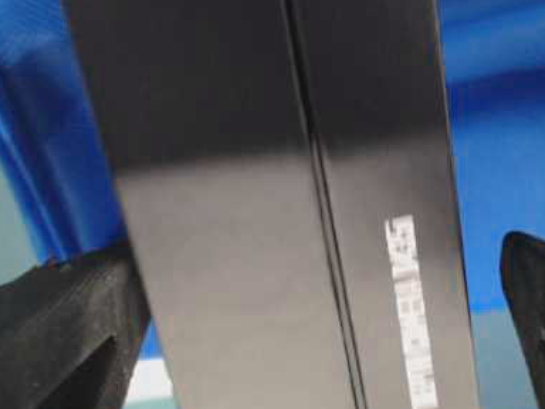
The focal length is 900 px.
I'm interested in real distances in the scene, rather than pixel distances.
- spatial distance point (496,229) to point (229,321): 11.6 cm
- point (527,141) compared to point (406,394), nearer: Point (406,394)
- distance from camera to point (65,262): 15.1 cm
